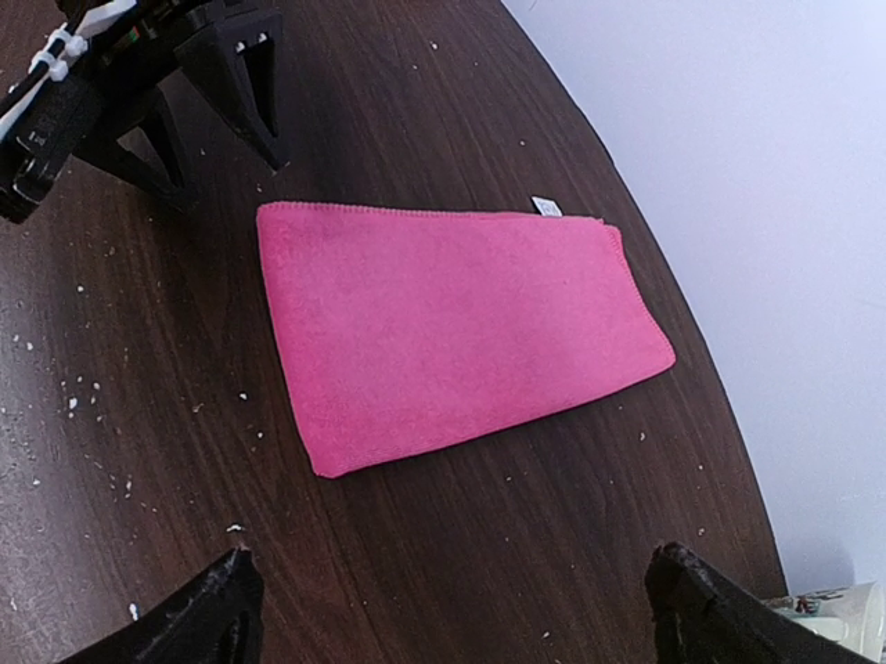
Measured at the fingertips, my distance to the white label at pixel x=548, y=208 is 347 mm.
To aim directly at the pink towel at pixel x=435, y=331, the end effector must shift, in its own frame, down.
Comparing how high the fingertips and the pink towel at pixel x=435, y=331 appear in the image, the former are lower.
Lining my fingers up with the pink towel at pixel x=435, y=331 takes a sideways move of 11 mm left.
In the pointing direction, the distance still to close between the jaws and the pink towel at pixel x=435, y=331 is 187 mm.
